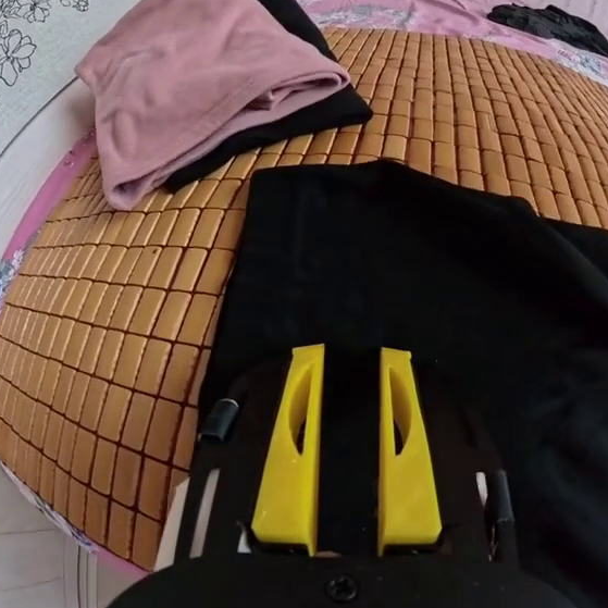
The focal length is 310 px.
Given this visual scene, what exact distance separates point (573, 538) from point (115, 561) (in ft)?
1.308

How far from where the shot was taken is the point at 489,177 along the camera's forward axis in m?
0.307

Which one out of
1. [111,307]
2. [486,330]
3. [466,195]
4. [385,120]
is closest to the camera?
[486,330]

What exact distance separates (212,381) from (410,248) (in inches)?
8.00

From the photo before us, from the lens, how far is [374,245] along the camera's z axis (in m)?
0.271

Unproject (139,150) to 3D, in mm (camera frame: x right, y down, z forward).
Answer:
(-209, -194, 337)

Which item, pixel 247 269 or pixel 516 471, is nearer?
pixel 516 471

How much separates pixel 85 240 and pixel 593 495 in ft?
2.090

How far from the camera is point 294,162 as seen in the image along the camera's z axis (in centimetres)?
36.8

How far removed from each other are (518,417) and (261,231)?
0.278 m

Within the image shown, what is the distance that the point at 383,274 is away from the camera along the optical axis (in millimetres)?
256

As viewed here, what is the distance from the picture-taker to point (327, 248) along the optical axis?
278 millimetres

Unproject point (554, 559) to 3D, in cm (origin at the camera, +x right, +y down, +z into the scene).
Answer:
(17.5, 18.0, 11.8)

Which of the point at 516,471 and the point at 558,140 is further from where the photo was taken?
the point at 558,140

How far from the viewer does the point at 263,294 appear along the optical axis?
267mm

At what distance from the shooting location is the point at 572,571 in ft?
0.350

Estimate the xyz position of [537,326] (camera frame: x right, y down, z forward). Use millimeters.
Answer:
(193, 13, 206)

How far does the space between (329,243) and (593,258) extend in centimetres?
27.0

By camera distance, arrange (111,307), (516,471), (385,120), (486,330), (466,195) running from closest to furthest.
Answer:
(516,471), (486,330), (466,195), (111,307), (385,120)

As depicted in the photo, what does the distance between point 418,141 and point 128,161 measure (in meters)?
0.361

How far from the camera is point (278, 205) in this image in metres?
0.309

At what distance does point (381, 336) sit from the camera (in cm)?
22.9

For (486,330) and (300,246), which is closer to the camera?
(486,330)
